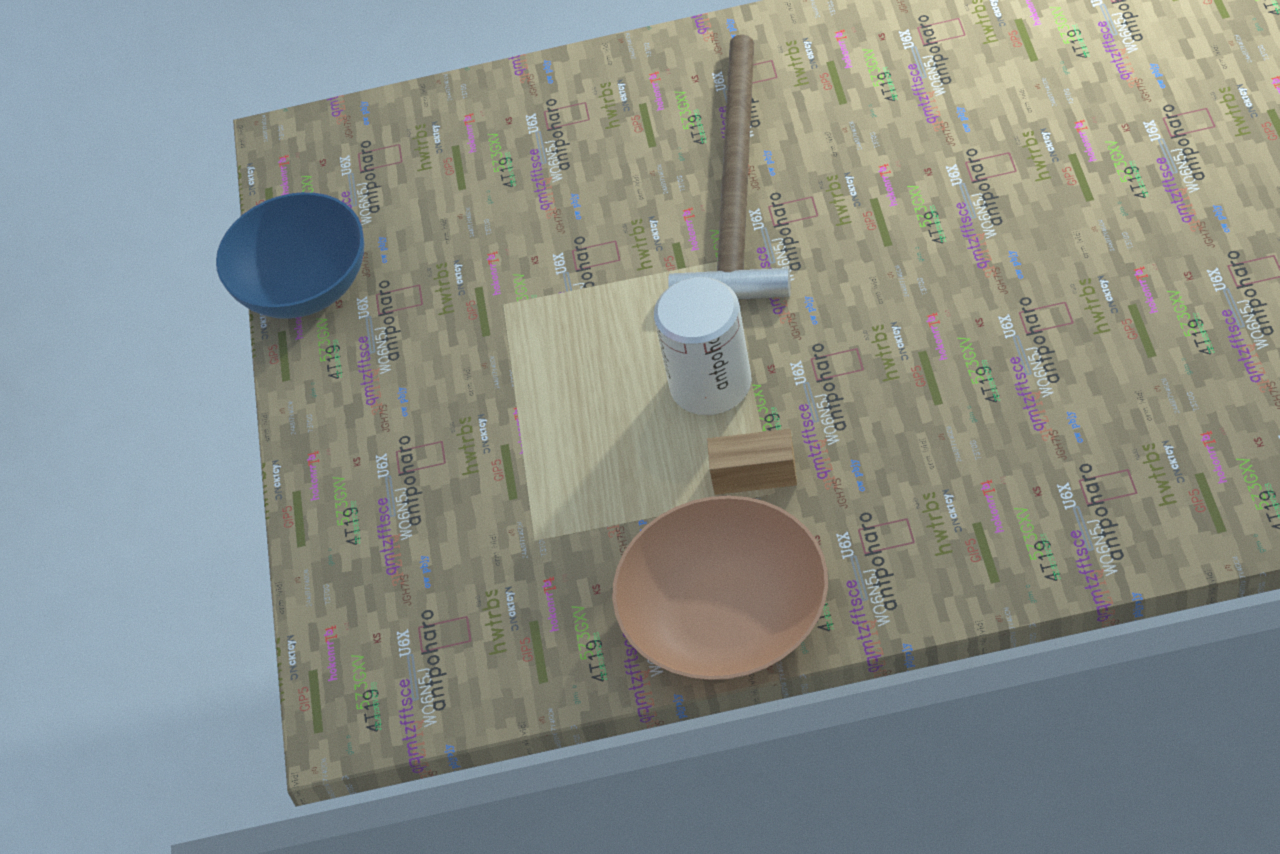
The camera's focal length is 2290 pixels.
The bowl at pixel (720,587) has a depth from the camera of 192 cm.
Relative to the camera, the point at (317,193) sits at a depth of 220 cm.
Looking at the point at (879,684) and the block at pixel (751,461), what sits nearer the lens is the block at pixel (751,461).
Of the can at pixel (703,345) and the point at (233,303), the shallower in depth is the can at pixel (703,345).
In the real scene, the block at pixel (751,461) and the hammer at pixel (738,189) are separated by 33 cm, point to point.
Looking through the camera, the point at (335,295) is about 214 cm away.
